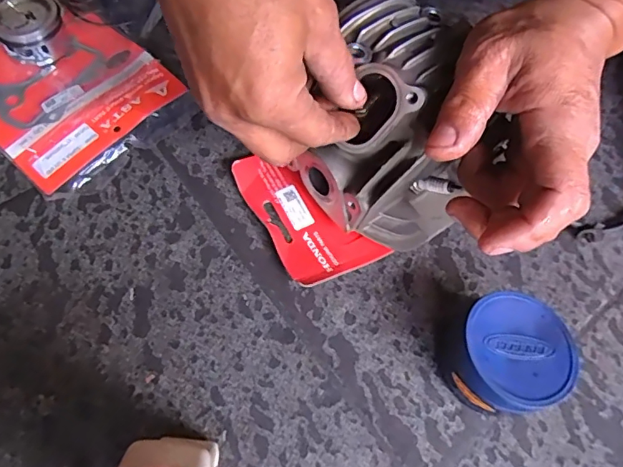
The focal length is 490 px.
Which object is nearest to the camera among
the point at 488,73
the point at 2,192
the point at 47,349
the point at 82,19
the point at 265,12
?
the point at 265,12

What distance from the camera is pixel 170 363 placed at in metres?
0.296

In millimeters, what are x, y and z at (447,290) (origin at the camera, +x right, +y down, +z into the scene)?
(88, 36, 341)

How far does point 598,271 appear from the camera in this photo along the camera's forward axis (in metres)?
0.360

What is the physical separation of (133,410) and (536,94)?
271 mm

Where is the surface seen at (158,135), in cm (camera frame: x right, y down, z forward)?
(-11.9, -7.6, 35.8)

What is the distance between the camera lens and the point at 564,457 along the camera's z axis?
0.308 m

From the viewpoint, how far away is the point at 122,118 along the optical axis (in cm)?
35.5

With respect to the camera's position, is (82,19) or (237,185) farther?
(82,19)

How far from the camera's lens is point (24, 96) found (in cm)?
35.4

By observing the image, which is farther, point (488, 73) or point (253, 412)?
point (253, 412)

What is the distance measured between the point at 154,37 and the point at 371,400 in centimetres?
33.2

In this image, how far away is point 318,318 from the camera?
320 mm

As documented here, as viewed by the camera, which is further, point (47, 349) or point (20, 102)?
point (20, 102)

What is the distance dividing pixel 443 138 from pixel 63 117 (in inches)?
10.98

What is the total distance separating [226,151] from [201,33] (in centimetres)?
16.7

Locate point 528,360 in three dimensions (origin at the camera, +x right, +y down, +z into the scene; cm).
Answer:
(11.5, 6.6, 28.6)

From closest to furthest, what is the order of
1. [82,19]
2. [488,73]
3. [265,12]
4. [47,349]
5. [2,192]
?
[265,12], [488,73], [47,349], [2,192], [82,19]

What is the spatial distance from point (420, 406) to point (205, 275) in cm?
15.2

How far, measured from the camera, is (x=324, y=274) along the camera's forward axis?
1.063 feet

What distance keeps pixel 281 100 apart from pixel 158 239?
163 millimetres

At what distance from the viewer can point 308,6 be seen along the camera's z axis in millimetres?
207

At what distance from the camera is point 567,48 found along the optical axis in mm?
241
